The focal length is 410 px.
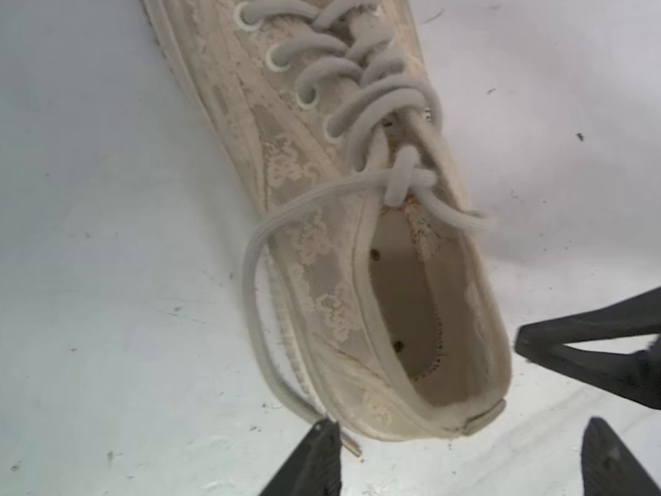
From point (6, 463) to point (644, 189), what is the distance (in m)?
0.376

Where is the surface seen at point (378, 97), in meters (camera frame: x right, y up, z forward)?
(0.016, 0.045, 0.129)

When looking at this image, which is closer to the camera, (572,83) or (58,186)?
(58,186)

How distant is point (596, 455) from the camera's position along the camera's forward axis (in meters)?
0.076

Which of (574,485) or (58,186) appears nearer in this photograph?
(58,186)

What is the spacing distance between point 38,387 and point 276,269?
82 mm

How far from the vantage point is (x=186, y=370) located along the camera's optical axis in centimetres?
18.5

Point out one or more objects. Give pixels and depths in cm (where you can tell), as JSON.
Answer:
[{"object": "shoe", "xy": [327, 140], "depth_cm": 14.0}, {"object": "loose lace", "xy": [283, 382]}]

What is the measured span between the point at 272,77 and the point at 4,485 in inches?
5.82

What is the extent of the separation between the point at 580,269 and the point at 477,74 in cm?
14.4

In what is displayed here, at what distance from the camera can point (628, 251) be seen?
27.0cm

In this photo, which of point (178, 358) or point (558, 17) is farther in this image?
point (558, 17)

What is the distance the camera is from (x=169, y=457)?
18.5 centimetres

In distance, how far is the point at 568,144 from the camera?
0.248 meters

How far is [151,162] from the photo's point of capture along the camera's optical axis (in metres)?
0.179

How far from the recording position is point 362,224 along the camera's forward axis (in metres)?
0.131

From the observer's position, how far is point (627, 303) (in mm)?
137

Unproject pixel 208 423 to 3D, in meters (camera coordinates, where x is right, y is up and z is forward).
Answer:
(-0.044, -0.063, 0.188)
